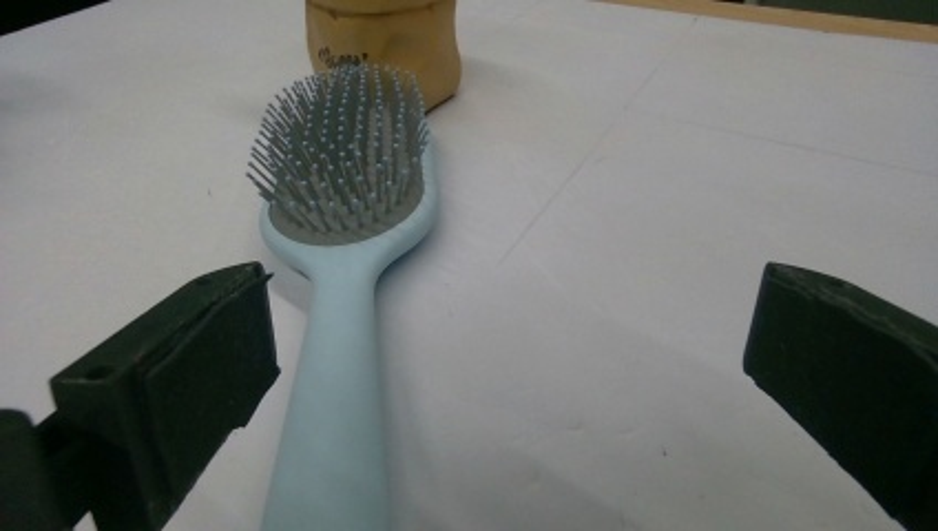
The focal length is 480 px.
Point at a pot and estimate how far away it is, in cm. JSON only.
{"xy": [381, 36], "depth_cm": 22.9}
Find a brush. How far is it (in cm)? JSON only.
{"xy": [337, 290], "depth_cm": 15.4}
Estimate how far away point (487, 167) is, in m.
0.232
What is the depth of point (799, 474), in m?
0.127
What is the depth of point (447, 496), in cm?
12.8
